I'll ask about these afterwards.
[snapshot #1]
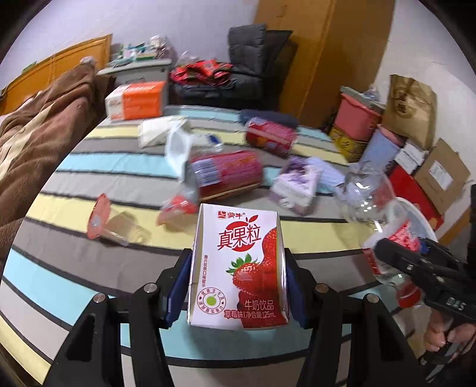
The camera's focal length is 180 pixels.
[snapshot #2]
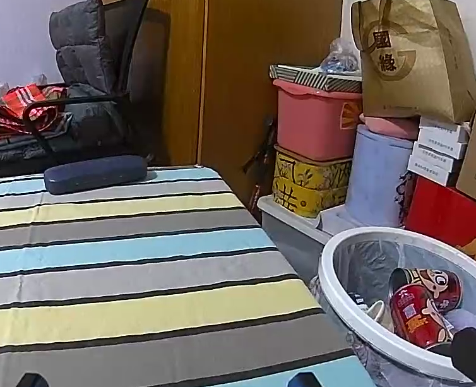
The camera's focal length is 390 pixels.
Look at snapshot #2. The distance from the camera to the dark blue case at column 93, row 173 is 19 in.
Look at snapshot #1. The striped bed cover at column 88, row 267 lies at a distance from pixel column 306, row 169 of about 11 in.
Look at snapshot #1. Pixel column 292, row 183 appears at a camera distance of 8 in.
